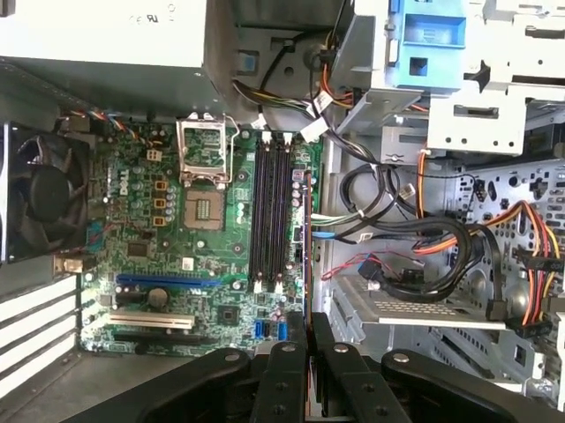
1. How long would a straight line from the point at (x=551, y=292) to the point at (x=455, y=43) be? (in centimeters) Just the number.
17.3
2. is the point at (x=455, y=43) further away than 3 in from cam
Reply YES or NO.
YES
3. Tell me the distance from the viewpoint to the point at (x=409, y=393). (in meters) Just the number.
0.099
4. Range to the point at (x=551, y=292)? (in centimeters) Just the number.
22.9
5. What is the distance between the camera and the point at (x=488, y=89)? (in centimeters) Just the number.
21.6
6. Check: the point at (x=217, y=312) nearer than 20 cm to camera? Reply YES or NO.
NO
